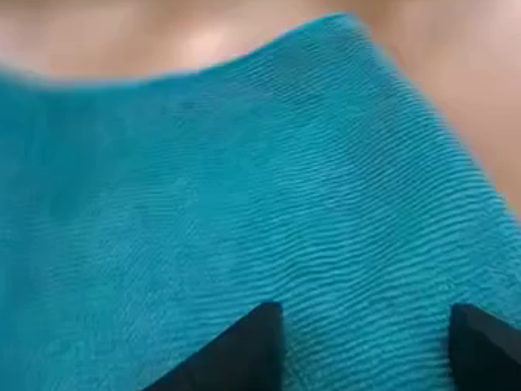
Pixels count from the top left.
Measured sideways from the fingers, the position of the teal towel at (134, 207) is 6.3 centimeters left.
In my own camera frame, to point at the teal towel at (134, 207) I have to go up.
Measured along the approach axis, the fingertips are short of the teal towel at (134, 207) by 4.1 centimeters.
